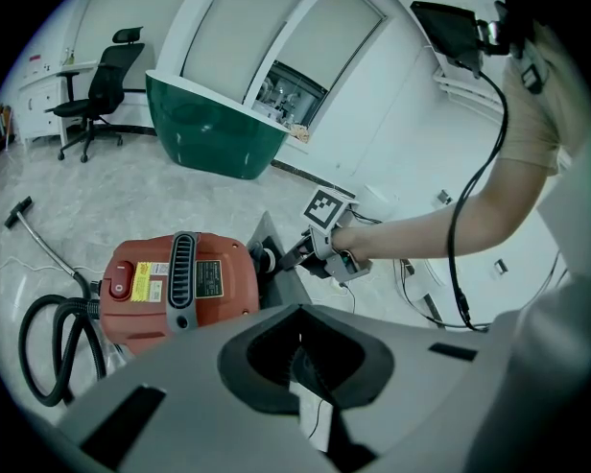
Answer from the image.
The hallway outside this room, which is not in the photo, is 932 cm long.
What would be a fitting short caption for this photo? Gripper's view of a vacuum and a green bathtub
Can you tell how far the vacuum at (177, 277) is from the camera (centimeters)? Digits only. 14.7
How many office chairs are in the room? One
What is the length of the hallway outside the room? 932 cm
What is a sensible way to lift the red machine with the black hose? Grip it by the black handle on top and keep the hose from snagging.
